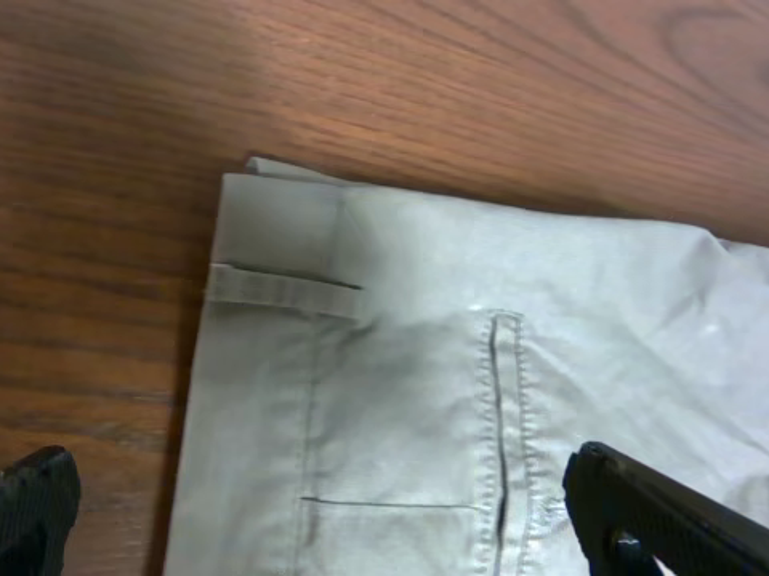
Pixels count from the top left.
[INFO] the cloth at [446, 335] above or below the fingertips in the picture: above
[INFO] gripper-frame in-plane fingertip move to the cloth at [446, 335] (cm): 4.5 right, then 2.7 down
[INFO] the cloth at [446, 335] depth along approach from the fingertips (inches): 3.6
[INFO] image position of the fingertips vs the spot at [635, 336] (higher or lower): lower
